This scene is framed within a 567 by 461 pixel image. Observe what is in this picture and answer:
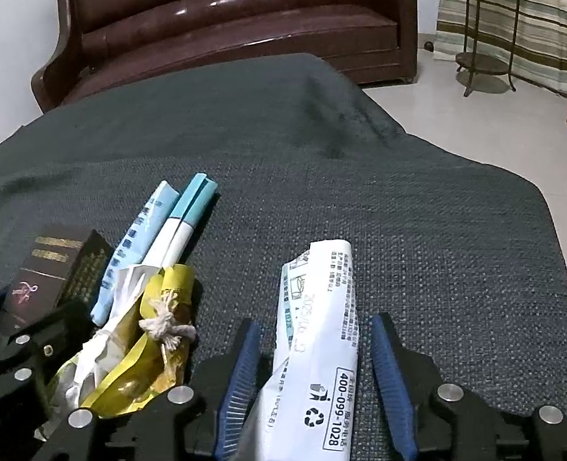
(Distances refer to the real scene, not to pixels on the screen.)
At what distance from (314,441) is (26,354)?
112 millimetres

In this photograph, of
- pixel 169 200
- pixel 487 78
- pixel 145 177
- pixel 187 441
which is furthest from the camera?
pixel 487 78

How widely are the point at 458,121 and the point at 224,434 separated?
148.3 centimetres

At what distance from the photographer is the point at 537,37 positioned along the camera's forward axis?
1.220m

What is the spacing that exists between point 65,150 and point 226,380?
37.7 centimetres

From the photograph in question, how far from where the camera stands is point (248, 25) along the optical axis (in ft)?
4.944

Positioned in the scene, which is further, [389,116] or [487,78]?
[487,78]

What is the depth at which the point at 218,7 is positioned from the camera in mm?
1551

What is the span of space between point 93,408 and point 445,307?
0.480 ft

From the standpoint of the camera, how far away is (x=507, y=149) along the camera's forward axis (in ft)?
3.580

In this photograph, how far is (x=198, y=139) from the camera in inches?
11.64

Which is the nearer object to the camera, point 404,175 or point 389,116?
point 404,175

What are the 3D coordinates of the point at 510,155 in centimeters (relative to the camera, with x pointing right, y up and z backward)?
(83.2, 28.8, -106.9)

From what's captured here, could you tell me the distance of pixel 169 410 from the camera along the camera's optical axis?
0.229 ft

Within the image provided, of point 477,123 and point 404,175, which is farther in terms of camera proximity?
point 477,123

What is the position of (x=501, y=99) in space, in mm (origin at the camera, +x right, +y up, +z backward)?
(1032, 649, -1351)

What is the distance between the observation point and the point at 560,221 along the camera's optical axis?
82.7cm

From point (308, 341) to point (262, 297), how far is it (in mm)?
45

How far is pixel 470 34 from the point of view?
143.0 centimetres

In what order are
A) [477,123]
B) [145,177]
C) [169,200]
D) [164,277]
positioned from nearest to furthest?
[164,277], [169,200], [145,177], [477,123]

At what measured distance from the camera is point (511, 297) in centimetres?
12.3

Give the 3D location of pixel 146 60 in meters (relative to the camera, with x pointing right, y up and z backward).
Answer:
(-0.664, 0.803, -1.423)

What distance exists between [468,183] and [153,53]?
1742 mm
